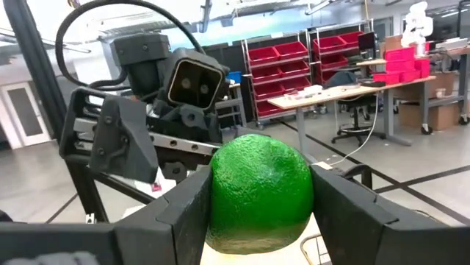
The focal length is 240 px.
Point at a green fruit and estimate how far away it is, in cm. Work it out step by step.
Location: (261, 194)
Opposite edges: (211, 192), (312, 198)
Size in the image = √((312 - 211)² + (198 - 192)²) = 101 px
Actual size ≈ 4.0 cm
Distance = focal length × actual size / size in the image = 240 × 4.0 / 101 = 9.5 cm
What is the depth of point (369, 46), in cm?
401.3
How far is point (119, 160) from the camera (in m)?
0.18
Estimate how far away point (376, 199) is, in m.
0.07
